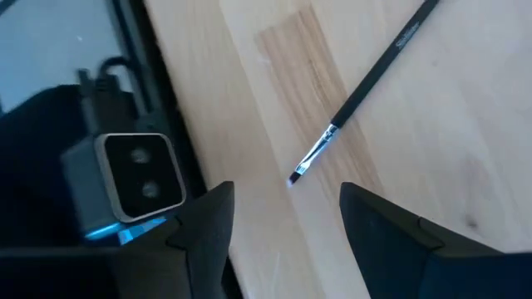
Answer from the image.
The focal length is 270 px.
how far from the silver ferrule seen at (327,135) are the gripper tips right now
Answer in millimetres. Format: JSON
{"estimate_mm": 45}
